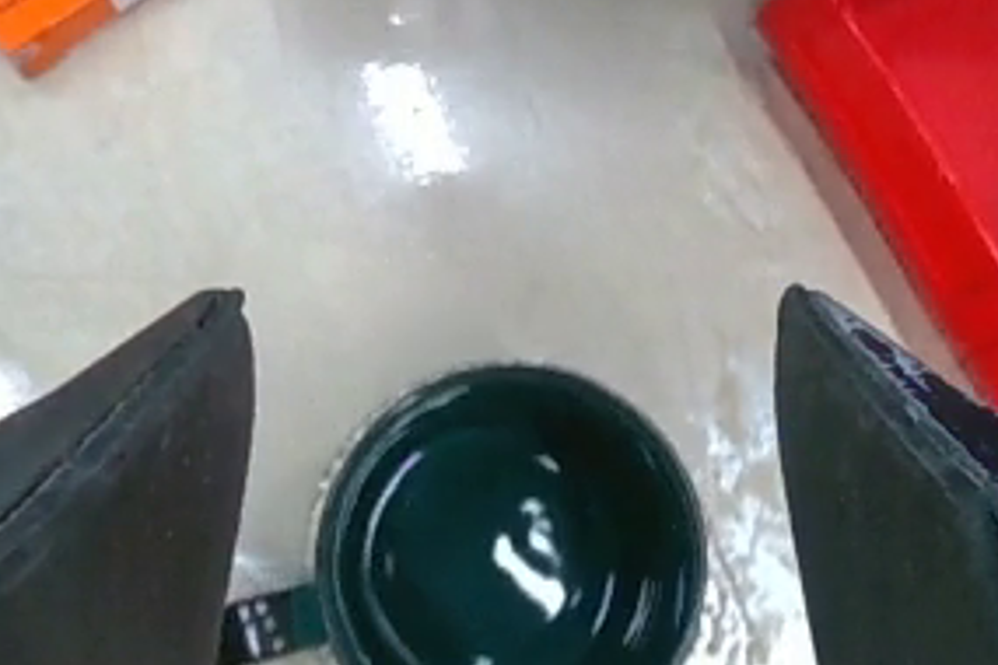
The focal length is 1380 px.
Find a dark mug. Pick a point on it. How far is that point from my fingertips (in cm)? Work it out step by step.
Where the fingertips would meet: at (512, 320), depth ≈ 14.9 cm
Dark mug: at (509, 561), depth ≈ 38.1 cm
Forward = object depth − fingertip depth = 38.1 − 14.9 = 23.2 cm
Right of the fingertips ≈ -0.3 cm
Down from the fingertips ≈ 9.5 cm
Straight-line distance = √(forward² + right² + down²) = √(23.2² + (-0.3)² + 9.5²) = 25.1 cm
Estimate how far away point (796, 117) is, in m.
0.442
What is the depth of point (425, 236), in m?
0.419
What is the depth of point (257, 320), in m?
0.407
